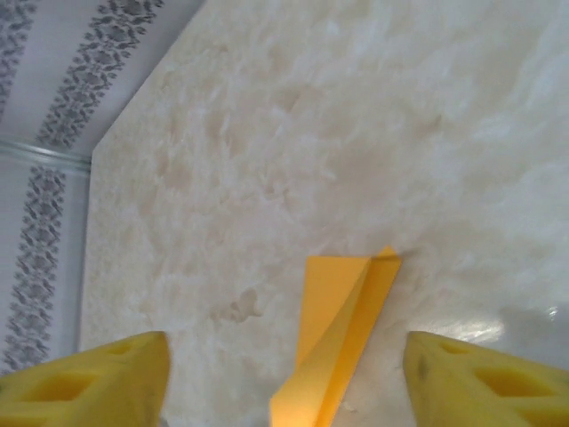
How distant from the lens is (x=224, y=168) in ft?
1.265

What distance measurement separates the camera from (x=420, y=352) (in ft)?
0.275

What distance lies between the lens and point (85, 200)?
820 millimetres

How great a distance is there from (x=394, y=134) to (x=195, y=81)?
329mm

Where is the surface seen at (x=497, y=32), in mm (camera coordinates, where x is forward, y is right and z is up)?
(201, 124, 107)

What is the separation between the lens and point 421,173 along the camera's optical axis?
22.1cm

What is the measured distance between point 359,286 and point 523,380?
0.155 metres

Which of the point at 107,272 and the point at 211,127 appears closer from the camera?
the point at 211,127

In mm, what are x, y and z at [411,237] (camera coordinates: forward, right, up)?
(219, 79, -12)

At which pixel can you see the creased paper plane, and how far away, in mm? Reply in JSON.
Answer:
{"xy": [343, 310], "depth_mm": 225}

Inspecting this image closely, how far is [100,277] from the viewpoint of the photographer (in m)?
0.626

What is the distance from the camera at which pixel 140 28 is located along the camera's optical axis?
535mm

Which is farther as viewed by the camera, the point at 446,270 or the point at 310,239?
the point at 310,239

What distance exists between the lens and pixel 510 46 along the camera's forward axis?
0.638 feet

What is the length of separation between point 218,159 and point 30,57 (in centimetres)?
41.9

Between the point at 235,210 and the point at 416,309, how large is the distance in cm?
20.8

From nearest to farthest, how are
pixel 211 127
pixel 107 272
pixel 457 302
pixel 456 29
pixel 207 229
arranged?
pixel 457 302 → pixel 456 29 → pixel 207 229 → pixel 211 127 → pixel 107 272

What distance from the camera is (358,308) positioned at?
0.224 meters
